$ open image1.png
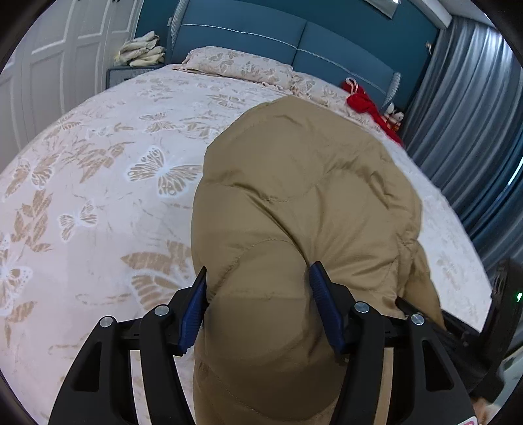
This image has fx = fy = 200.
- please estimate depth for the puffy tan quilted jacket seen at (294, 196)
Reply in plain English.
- The puffy tan quilted jacket seen at (294, 196) sits about 12 centimeters away.
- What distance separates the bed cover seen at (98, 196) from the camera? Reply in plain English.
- It's roughly 21 centimeters from the lens.
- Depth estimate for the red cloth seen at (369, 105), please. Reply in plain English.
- 109 centimeters.
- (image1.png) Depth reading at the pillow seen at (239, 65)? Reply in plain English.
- 91 centimeters or so.
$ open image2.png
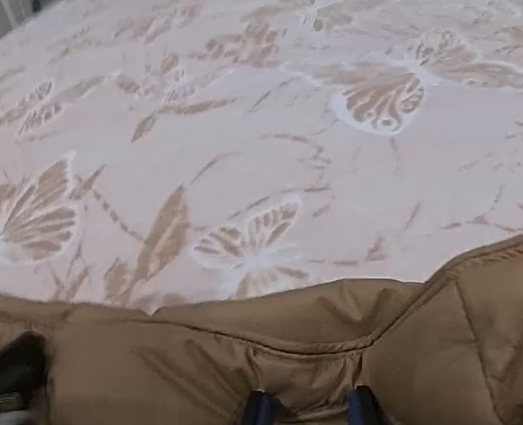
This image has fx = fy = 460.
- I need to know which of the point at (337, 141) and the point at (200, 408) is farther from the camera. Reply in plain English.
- The point at (337, 141) is further.
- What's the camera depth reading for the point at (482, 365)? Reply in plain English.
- I'd estimate 9 centimeters.
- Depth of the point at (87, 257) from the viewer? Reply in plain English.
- Looks like 20 centimeters.
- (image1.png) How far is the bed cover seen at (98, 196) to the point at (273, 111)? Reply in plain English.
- ~25 centimeters
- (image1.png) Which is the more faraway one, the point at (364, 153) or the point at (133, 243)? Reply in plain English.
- It would be the point at (133, 243).
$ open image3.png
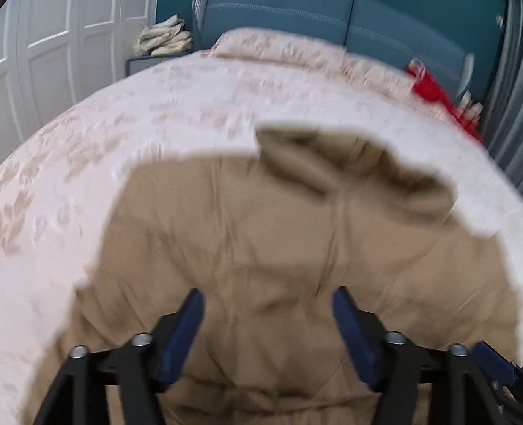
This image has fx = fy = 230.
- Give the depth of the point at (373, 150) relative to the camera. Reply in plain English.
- It's 28 centimeters away.
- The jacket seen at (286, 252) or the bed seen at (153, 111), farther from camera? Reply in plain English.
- My answer is the bed.
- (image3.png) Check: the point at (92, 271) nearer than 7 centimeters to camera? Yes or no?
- No
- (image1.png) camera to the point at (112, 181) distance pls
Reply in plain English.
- That's 24 centimeters.
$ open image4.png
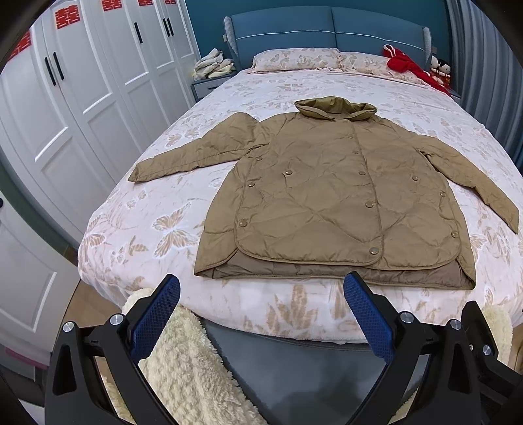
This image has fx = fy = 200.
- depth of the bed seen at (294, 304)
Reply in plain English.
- About 27 centimeters.
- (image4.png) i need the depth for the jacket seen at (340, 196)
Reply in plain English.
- 33 centimeters or so.
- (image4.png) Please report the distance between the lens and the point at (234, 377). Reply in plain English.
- Close to 23 centimeters.
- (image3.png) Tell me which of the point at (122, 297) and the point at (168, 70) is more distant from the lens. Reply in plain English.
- I think the point at (168, 70).
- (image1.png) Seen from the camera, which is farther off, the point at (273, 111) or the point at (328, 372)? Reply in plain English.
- The farther one is the point at (273, 111).
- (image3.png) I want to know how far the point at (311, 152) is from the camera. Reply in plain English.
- The depth is 26 centimeters.
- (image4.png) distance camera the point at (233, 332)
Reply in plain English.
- About 28 centimeters.
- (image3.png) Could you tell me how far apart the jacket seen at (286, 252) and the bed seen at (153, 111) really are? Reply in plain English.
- Around 41 centimeters, point to point.
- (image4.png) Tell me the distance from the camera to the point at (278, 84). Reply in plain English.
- Approximately 96 centimeters.
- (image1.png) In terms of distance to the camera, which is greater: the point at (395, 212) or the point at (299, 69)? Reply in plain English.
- The point at (299, 69), it's more distant.
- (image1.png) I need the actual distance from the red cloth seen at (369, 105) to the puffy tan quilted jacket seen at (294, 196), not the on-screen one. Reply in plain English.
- It comes to 143 centimeters.
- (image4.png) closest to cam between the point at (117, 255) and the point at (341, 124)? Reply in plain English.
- The nearer one is the point at (117, 255).
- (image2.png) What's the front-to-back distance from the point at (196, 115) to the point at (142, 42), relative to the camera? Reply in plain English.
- Looks like 16 centimeters.
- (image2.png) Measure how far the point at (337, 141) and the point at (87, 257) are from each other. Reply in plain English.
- Roughly 13 centimeters.
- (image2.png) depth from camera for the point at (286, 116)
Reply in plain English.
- 26 centimeters or so.
